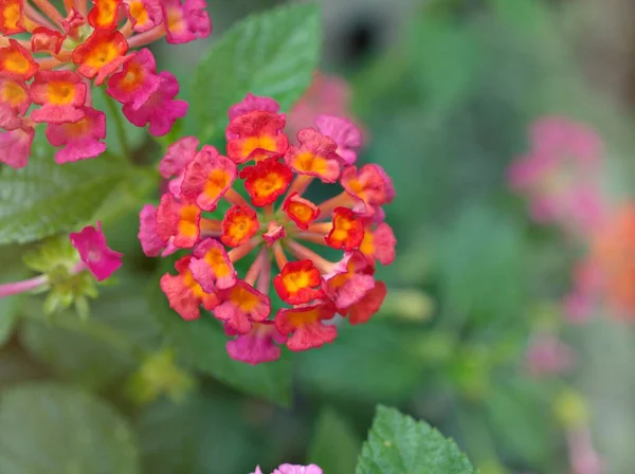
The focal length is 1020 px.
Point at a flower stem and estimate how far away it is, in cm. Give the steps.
Pixel: (119, 126)
Edge pixels: (105, 91), (130, 160)
Apparent size = sqrt((130 - 105)^2 + (160 - 91)^2) = 73 px
Real size ≈ 1.0 cm
Distance from the camera = focal length * real size / apparent size = 1020 * 1.0 / 73 = 14.0 cm
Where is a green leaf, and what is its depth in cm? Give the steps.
Pixel: (216, 357)
Edge pixels: (153, 311), (290, 399)
Apparent size = sqrt((290 - 153)^2 + (399 - 311)^2) = 163 px
Real size ≈ 2.3 cm
Distance from the camera = focal length * real size / apparent size = 1020 * 2.3 / 163 = 14.4 cm
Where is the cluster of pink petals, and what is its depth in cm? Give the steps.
Pixel: (272, 232)
Edge pixels: (192, 137), (350, 323)
Apparent size = sqrt((350 - 192)^2 + (323 - 137)^2) = 244 px
Real size ≈ 3.1 cm
Distance from the camera = focal length * real size / apparent size = 1020 * 3.1 / 244 = 13.0 cm
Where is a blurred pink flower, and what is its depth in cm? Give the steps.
Pixel: (562, 175)
Edge pixels: (550, 116), (574, 233)
Apparent size = sqrt((574 - 550)^2 + (233 - 116)^2) = 119 px
Real size ≈ 2.9 cm
Distance from the camera = focal length * real size / apparent size = 1020 * 2.9 / 119 = 24.9 cm
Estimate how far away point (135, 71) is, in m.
0.129
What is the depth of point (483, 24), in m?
0.278
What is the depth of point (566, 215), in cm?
24.6
